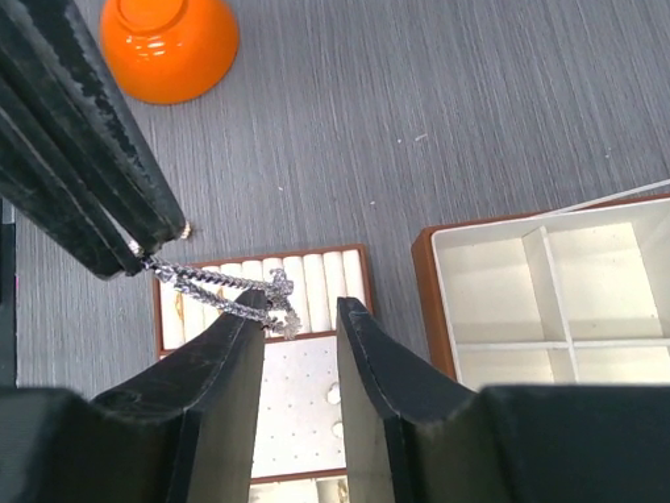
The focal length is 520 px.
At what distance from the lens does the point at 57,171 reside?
0.198 ft

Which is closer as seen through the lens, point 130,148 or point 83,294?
point 130,148

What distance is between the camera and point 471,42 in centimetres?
43.1

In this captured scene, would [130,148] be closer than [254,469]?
Yes

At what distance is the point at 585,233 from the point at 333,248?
0.618 feet

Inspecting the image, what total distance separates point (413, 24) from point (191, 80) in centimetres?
19.2

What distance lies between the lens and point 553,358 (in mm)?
365

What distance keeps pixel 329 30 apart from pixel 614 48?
23.4cm

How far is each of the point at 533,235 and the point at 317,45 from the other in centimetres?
23.2

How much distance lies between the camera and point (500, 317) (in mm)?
380

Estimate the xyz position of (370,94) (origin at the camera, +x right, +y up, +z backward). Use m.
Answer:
(0.029, 0.129, -0.422)

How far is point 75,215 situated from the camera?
0.065 metres

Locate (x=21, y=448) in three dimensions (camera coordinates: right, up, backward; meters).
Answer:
(-0.020, -0.012, -0.031)

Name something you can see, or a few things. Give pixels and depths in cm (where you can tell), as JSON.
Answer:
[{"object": "thin silvery chain necklace", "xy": [220, 279]}, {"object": "open wooden box", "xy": [569, 286], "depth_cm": 38.4}]

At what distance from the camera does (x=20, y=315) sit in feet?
1.263

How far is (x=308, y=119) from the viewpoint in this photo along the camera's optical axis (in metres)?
0.418

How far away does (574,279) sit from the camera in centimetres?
38.5

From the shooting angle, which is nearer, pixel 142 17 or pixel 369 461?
pixel 369 461
